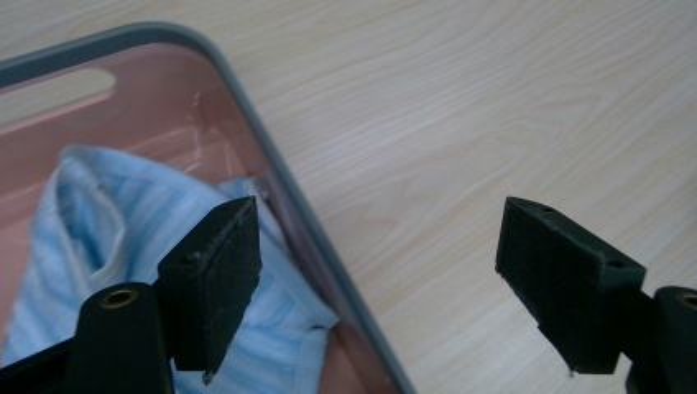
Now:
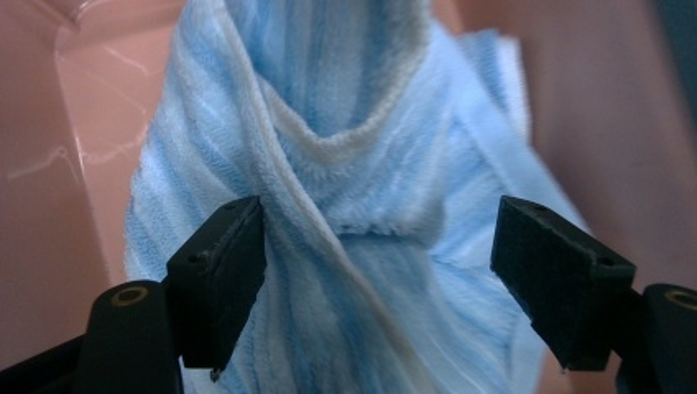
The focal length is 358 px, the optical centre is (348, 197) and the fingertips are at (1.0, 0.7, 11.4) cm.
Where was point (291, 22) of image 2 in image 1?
[96, 214]
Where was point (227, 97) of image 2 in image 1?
[60, 259]
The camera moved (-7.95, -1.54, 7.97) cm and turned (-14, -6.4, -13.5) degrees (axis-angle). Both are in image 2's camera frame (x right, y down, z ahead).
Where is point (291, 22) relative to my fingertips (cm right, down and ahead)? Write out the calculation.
In image 1: (96, 214)
Lens distortion: small
Without the rotation = (96, 214) rotated by (14, 6.4, 13.5) degrees = (156, 75)
Parallax in x = 156 - 291 = -135 px
Pixels from centre = 156 - 348 = -192 px
Depth = (focal length · move right - pixels from centre · move ahead) / parallax = (358 · (-7.95) - (-192) · 7.97) / (-135) = (-2846.1 - (-1530.24)) / (-135) = -1315.86 / (-135) = 9.7 cm
Right of the camera = (x - centre x) · depth / focal length = (291 - 348) · 9.7 / 358 = -1.5 cm
Down from the camera = (y - centre y) · depth / focal length = (22 - 197) · 9.7 / 358 = -4.7 cm
From the fingertips = (right, down, depth) - fingertips = (-1.5, -4.7, 9.7) - (1.0, 0.7, 11.4) = (-2.5, -5.4, -1.7) cm
Between the fingers? no
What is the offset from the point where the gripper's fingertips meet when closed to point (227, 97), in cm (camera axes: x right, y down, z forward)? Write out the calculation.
In image 1: (60, 259)
Lens distortion: small
Without the rotation = (60, 259) rotated by (14, 6.4, 13.5) degrees = (122, 111)
Parallax in x = 122 - 227 = -105 px
Pixels from centre = 122 - 348 = -226 px
Depth = (focal length · move right - pixels from centre · move ahead) / parallax = (358 · (-7.95) - (-226) · 7.97) / (-105) = (-2846.1 - (-1801.22)) / (-105) = -1044.88 / (-105) = 10.0 cm
Right of the camera = (x - centre x) · depth / focal length = (227 - 348) · 10.0 / 358 = -3.4 cm
Down from the camera = (y - centre y) · depth / focal length = (97 - 197) · 10.0 / 358 = -2.8 cm
From the fingertips = (right, down, depth) - fingertips = (-3.4, -2.8, 10.0) - (1.0, 0.7, 11.4) = (-4.4, -3.5, -1.4) cm
Between the fingers? no
